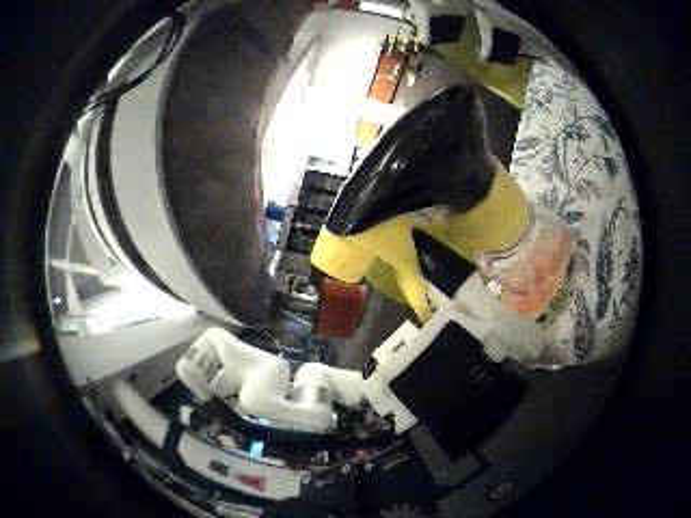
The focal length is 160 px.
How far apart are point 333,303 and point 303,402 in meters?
2.695

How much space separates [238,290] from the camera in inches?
109.97

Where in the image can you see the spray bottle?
[454, 206]

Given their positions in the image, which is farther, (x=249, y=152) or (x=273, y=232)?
(x=273, y=232)

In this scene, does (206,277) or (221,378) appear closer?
(221,378)

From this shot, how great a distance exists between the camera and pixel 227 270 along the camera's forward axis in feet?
7.739

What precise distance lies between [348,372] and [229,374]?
11.49 inches

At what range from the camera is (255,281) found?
3433mm

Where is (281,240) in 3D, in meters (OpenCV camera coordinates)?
(-1.344, -0.312, 3.358)

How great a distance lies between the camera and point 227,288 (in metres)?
2.447

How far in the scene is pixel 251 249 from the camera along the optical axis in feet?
9.676

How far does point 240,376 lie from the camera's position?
0.273 metres

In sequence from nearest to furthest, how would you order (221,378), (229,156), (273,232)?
(221,378)
(229,156)
(273,232)

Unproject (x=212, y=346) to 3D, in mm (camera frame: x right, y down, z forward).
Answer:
(-333, 231, 304)

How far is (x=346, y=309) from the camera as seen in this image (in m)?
2.960

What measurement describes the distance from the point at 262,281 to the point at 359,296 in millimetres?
2420

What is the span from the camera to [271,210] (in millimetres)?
3491

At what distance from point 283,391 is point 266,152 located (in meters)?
3.284
